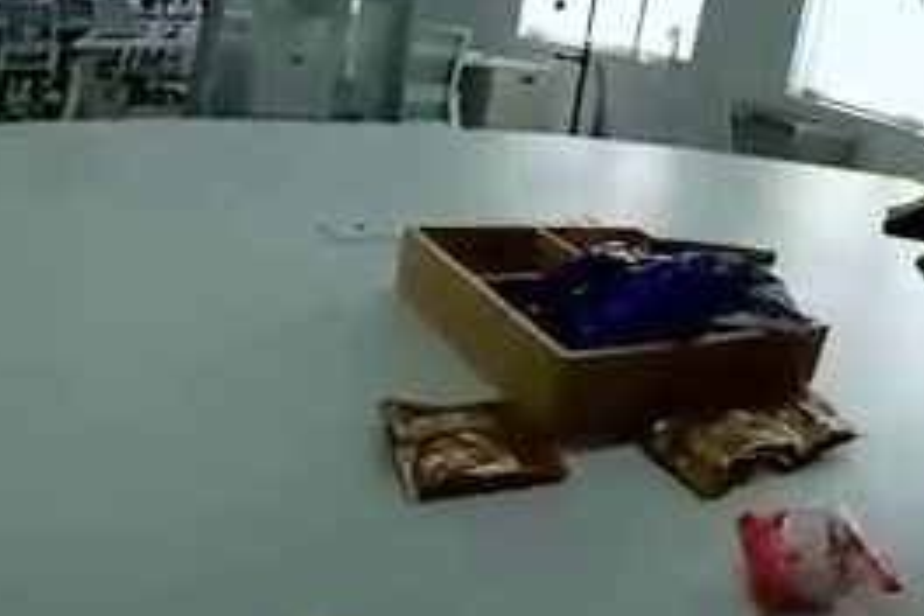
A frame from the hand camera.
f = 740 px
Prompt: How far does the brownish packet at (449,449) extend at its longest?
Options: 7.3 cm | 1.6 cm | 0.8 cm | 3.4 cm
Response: 7.3 cm

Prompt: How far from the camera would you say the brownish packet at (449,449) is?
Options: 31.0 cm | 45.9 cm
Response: 31.0 cm

